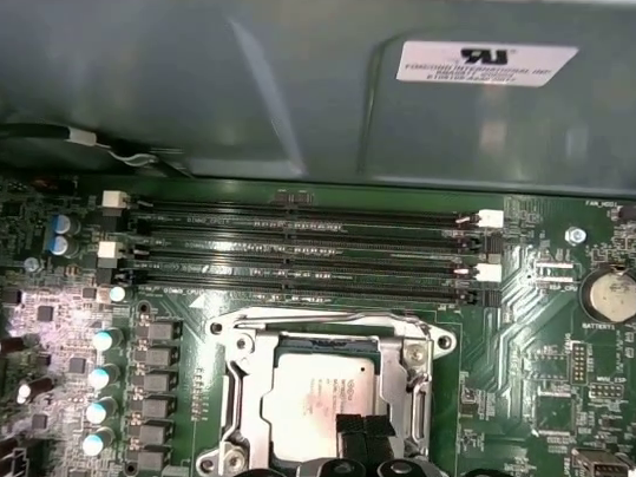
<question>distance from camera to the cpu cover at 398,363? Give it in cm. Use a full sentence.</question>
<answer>The z-distance from the camera to the cpu cover at 398,363 is 18 cm.</answer>
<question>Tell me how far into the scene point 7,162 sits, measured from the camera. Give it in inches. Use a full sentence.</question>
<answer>Point 7,162 is at a depth of 7 in.</answer>
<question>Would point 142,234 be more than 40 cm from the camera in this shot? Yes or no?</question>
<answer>no</answer>
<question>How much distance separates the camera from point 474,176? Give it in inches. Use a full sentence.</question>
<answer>In this image, the depth of point 474,176 is roughly 7 in.</answer>
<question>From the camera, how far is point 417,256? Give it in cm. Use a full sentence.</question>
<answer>The depth of point 417,256 is 19 cm.</answer>
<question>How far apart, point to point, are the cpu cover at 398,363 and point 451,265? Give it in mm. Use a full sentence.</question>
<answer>The 3D distance between the cpu cover at 398,363 and point 451,265 comes to 45 mm.</answer>
